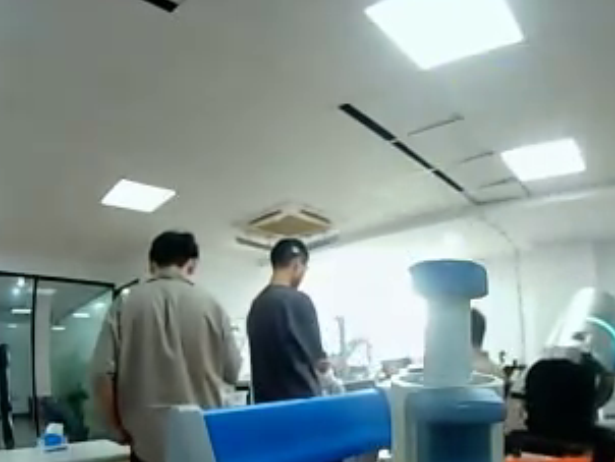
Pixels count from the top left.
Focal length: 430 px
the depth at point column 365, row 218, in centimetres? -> 473.1 centimetres
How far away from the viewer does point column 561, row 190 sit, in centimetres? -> 360.9 centimetres
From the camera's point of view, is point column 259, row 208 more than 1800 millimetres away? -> yep
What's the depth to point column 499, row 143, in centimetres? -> 300.7 centimetres
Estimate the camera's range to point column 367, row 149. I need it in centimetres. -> 322.1 centimetres
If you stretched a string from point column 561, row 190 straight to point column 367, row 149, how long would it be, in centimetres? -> 196.0 centimetres
